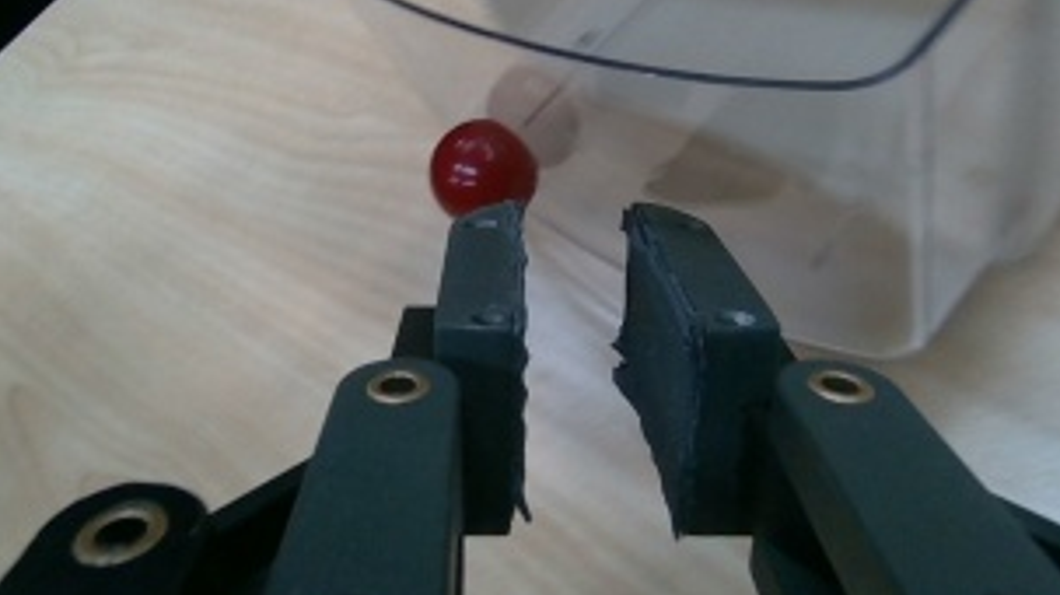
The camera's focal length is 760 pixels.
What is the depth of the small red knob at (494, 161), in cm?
16.6
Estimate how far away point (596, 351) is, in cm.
15.9
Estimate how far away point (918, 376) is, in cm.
13.0
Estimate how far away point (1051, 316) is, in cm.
12.7
